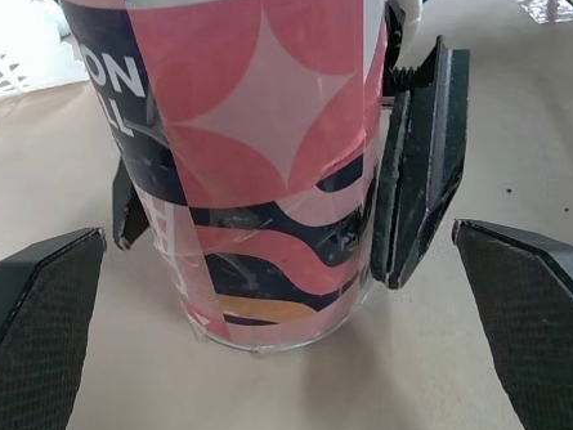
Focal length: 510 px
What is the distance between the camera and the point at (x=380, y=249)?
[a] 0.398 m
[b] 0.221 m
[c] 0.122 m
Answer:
[c] 0.122 m
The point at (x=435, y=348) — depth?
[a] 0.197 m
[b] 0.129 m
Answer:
[b] 0.129 m
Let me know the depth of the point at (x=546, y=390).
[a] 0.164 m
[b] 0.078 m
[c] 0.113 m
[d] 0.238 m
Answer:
[b] 0.078 m
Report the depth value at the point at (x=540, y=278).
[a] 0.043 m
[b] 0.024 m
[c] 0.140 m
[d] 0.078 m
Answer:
[d] 0.078 m
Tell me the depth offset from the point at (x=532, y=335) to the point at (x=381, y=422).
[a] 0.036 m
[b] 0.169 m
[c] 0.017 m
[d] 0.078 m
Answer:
[a] 0.036 m
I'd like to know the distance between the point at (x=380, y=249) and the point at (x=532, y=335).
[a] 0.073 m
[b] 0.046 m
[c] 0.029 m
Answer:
[b] 0.046 m
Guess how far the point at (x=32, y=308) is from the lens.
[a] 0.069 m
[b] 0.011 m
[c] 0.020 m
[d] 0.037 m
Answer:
[a] 0.069 m
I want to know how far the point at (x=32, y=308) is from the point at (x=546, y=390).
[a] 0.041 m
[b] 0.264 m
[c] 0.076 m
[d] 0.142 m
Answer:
[c] 0.076 m
